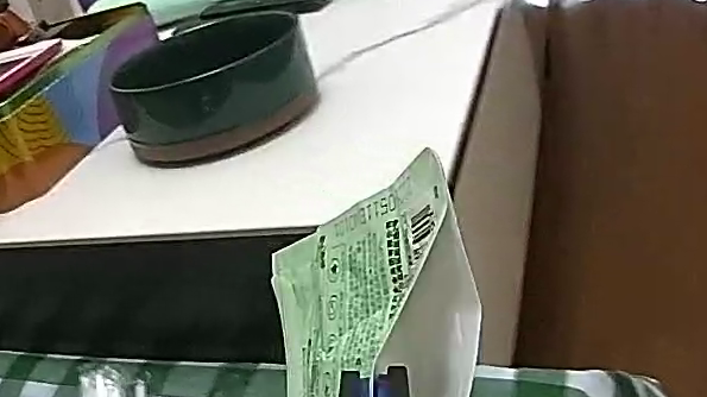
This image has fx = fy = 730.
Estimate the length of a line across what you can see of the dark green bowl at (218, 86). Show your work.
Actual size ≈ 13.4 cm
Opposite edges: (121, 123), (308, 53)
Size in the image = √((308 - 121)² + (123 - 53)²) = 200 px
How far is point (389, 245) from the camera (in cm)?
15.7
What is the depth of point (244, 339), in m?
0.43
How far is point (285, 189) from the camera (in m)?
0.41
